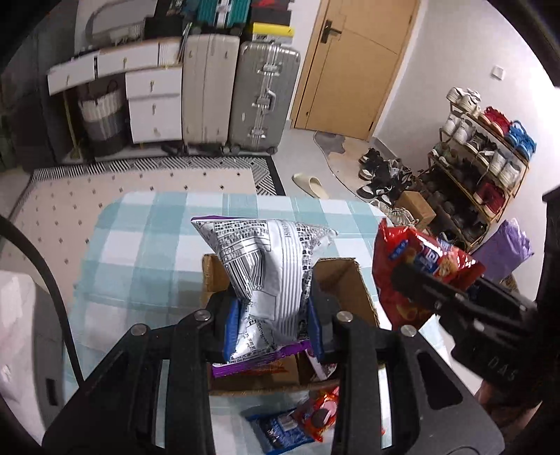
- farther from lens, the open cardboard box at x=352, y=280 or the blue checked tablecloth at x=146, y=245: blue checked tablecloth
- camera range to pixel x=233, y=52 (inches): 37.3
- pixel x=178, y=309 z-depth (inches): 12.3
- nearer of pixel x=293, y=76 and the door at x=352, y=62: pixel x=293, y=76
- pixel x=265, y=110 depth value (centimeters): 128.3
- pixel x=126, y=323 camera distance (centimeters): 26.8
